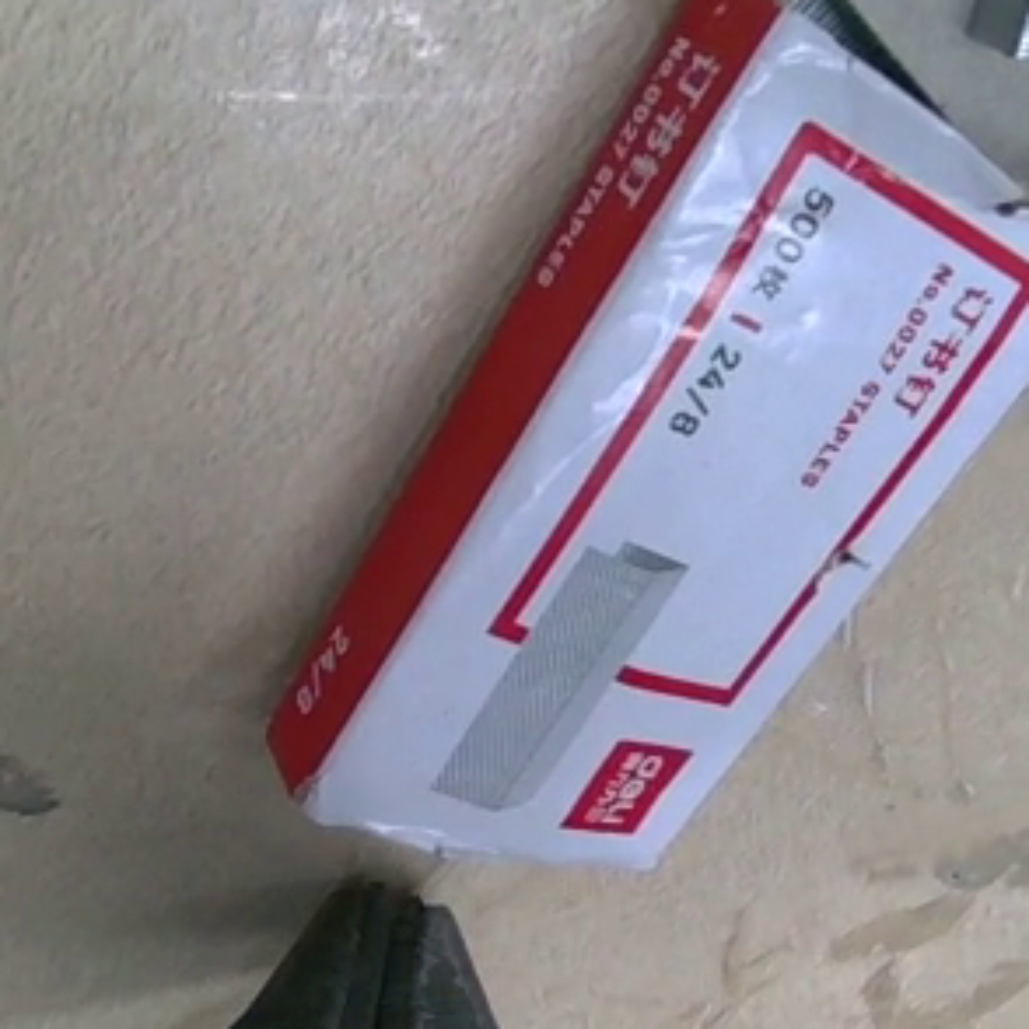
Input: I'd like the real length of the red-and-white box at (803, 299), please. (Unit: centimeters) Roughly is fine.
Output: Roughly 7 centimetres at its longest.
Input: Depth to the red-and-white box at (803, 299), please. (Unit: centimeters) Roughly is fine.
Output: Around 11 centimetres.
